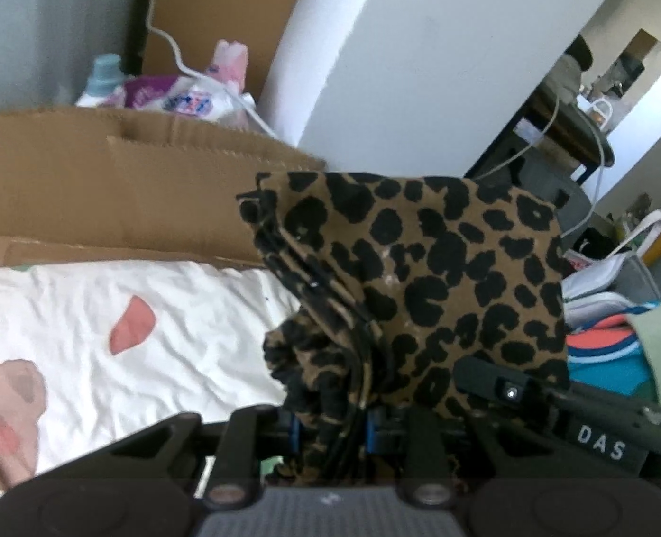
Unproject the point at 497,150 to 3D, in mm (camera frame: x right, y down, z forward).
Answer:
(309, -228, 575)

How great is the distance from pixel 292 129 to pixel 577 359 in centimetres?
39.8

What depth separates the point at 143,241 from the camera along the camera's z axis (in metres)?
0.429

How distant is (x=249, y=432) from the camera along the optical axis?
0.256ft

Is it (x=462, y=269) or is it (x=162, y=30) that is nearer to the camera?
(x=462, y=269)

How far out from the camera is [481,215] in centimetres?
13.4

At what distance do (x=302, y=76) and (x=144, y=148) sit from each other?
18.8 centimetres

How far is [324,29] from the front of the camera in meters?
0.309

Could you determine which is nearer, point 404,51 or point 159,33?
point 404,51

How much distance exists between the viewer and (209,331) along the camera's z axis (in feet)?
1.336

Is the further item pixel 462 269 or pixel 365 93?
pixel 365 93

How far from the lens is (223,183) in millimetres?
354

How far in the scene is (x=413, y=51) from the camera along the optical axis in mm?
280

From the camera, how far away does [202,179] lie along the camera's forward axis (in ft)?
1.137

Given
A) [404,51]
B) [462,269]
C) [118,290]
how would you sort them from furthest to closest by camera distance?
[118,290], [404,51], [462,269]

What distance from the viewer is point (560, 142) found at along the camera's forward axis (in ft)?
1.809

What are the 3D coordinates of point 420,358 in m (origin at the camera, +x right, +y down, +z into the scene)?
(0.037, 0.037, 0.137)

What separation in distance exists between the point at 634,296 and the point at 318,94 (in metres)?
0.490

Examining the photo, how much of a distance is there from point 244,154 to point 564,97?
63.0 cm

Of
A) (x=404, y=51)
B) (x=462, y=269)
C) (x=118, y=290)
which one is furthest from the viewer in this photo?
(x=118, y=290)

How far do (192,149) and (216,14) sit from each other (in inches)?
12.54

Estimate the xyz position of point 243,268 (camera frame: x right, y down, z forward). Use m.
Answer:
(-0.124, -0.001, 0.490)
